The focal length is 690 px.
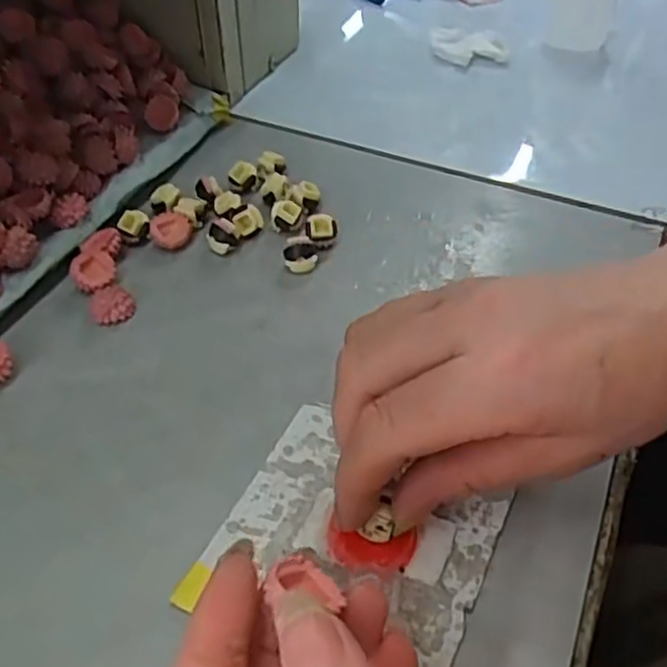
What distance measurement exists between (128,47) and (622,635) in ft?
1.48

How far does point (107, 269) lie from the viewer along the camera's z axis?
32.9 centimetres

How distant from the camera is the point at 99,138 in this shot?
0.36 m

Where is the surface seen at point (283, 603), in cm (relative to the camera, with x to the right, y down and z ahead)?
(-1.1, 6.3, 16.0)

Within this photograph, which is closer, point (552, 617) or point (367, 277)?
point (552, 617)

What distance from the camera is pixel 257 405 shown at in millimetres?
287

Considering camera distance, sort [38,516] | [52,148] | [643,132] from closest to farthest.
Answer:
[38,516] < [52,148] < [643,132]

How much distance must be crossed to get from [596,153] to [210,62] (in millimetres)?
243

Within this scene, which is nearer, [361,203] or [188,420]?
[188,420]

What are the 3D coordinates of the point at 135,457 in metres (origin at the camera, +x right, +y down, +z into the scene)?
(-0.077, 0.048, 0.268)

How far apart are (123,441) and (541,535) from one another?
0.534 feet

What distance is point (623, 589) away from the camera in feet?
1.38

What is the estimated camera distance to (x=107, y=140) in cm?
36.4

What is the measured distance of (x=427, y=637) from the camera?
8.70 inches

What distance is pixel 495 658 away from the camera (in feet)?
0.72

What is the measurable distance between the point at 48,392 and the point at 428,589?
175mm

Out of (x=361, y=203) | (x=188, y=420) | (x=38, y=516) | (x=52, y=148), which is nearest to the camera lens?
(x=38, y=516)

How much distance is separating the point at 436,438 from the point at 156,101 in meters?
0.28

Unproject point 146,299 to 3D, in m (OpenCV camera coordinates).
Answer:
(-0.089, -0.016, 0.327)

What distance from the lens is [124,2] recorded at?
0.41 meters

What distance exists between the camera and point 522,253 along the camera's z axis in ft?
1.16

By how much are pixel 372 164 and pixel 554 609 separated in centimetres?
26.9

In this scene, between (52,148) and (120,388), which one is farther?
(52,148)
